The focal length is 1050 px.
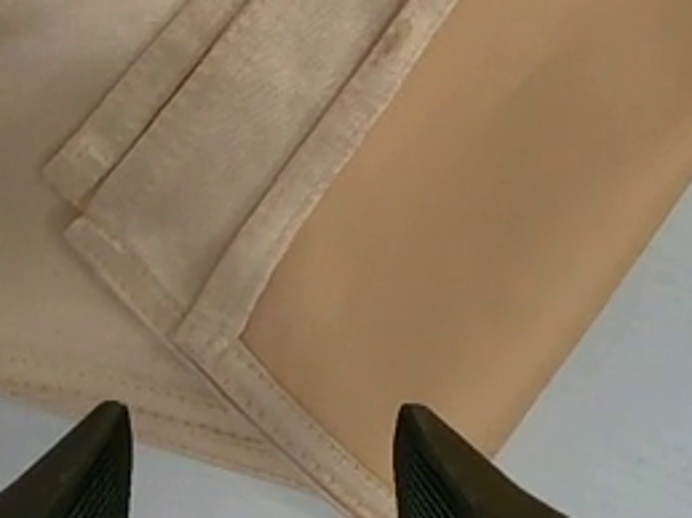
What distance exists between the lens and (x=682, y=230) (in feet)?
0.729

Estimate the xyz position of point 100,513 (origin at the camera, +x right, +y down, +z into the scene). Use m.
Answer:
(-0.027, 0.028, 0.114)

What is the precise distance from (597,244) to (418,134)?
4.5cm

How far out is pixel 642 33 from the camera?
0.666ft

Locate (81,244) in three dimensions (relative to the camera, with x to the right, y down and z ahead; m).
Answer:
(-0.050, -0.003, 0.195)

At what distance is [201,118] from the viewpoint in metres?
0.192

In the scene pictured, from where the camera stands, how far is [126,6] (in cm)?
18.6

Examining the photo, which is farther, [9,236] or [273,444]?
[273,444]

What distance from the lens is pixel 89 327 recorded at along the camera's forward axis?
201mm

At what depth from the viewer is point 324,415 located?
0.705ft

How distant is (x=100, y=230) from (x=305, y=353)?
0.155 ft

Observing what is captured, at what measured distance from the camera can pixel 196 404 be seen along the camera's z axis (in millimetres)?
208

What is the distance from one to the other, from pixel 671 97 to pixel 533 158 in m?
0.029

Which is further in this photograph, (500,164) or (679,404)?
(679,404)

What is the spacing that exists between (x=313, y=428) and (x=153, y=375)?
3.5 cm

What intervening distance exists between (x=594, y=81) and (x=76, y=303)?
0.108 meters

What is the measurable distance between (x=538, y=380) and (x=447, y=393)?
20mm

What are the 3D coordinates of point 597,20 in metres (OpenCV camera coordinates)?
(0.047, -0.045, 0.201)

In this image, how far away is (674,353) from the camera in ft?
0.756

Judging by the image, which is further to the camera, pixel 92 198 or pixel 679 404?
pixel 679 404

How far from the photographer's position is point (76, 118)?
0.189 metres
